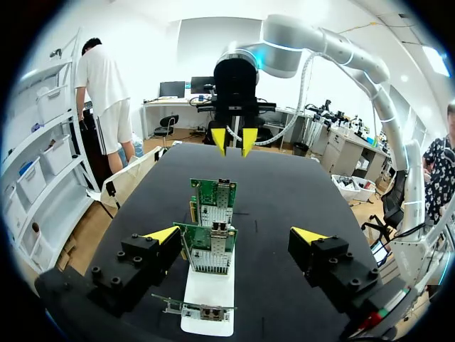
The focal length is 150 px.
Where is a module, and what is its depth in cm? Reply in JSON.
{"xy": [212, 203], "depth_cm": 22.1}
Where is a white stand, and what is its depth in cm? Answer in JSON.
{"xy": [212, 290], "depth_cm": 18.9}
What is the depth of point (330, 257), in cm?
6.1
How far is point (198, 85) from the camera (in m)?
2.309
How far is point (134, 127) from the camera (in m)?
2.060
